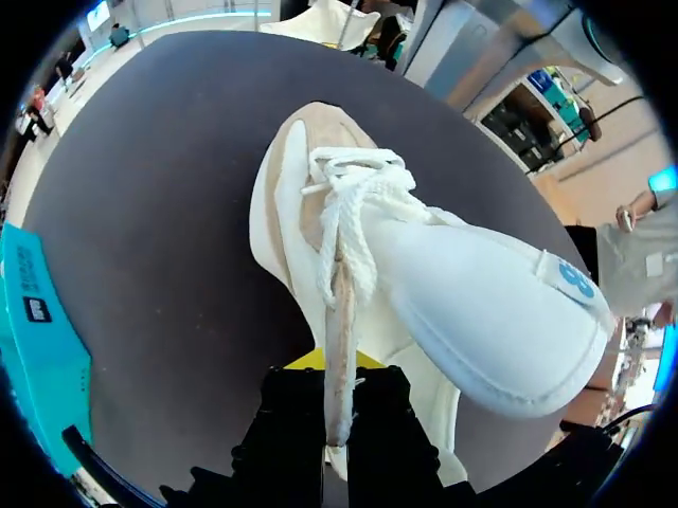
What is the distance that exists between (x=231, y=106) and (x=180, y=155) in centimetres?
9.6

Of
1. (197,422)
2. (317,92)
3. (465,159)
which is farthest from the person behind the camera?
(465,159)

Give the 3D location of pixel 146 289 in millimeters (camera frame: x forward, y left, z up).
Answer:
(177, 206, -33)

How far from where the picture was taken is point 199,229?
19.9cm

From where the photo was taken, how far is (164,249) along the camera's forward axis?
0.619 feet

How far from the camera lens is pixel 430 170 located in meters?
0.26

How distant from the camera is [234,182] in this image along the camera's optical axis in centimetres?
21.3

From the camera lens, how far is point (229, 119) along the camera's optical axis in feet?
0.74

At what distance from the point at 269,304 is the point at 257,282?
23mm

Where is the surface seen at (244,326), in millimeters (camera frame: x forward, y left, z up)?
(191, 86, -63)

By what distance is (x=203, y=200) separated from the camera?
0.20 metres

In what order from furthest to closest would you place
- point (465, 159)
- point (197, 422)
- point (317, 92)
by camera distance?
point (465, 159) → point (317, 92) → point (197, 422)

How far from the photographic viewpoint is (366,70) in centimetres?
27.9

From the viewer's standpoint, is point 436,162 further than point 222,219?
Yes

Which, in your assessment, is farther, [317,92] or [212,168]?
[317,92]

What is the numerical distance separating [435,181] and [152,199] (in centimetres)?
35.3

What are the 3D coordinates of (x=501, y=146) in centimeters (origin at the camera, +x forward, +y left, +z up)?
(126.5, -132.5, 90.7)

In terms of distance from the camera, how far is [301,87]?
0.25 meters

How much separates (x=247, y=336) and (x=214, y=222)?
4.62 inches

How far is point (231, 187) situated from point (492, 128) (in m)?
1.90

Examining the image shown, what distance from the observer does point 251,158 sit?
0.22 meters

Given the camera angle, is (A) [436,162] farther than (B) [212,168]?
Yes

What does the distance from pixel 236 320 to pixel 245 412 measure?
0.324 feet
